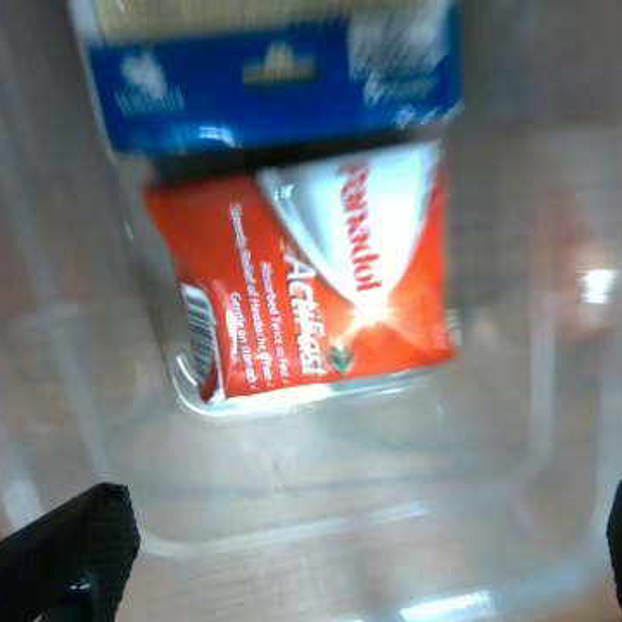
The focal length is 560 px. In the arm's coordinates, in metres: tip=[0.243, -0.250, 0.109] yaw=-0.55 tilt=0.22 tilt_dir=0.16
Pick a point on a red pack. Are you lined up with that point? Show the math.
Red pack: at (306, 242)
Spot straight below the gripper: (311, 344)
Gap right in the image ≈ 0.000 m
Gap up in the image ≈ 0.031 m
Image right, in the arm's axes = (cos(yaw), sin(yaw)) = (cos(-0.55), sin(-0.55)) = (0.853, -0.523)
Image up, in the arm's axes = (-sin(yaw), cos(yaw)) = (0.523, 0.853)
Move = gap right · image right + gap up · image up = 0.000 · (0.853, -0.523) + 0.031 · (0.523, 0.853) = (0.016, 0.026) m
Target = tip + move = (0.243, -0.250) + (0.016, 0.026) = (0.259, -0.224) m
Distance to move = √(0.016² + 0.026²) = 0.031 m
Lined up (within 0.02 m)? 0.031 ≥ 0.02, so no
